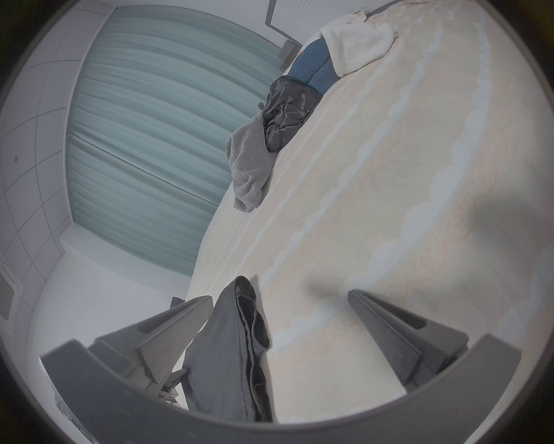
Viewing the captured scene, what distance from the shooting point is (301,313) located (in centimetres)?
11.1

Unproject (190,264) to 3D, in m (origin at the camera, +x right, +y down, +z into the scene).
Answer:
(-1.420, 0.678, 2.205)

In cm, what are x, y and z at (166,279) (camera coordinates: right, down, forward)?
(-184.4, 95.1, 206.4)

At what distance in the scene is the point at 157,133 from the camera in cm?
108.7

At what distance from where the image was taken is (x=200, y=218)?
5.753 ft

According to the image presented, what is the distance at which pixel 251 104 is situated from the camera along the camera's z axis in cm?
113.0

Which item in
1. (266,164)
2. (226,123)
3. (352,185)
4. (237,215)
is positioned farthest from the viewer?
(226,123)

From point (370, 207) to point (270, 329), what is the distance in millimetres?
144

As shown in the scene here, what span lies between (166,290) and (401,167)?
2.868 metres

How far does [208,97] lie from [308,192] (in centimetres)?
151.2

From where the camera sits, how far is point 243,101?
1105 millimetres

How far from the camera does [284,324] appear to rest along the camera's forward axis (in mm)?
121

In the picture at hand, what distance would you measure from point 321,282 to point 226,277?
0.259 meters

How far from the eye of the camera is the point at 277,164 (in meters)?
0.323

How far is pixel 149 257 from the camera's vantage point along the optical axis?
1.974 meters

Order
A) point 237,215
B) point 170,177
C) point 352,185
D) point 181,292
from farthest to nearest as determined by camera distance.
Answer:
point 181,292 > point 170,177 > point 237,215 > point 352,185

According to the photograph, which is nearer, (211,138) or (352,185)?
(352,185)

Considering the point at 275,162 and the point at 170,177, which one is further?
the point at 170,177

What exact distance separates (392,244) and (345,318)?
5.4cm

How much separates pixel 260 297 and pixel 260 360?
7.1 centimetres

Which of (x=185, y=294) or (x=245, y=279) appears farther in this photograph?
(x=185, y=294)

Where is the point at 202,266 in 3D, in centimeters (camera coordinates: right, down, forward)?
(-38.7, 23.2, 72.0)

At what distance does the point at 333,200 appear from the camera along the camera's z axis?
13.2cm
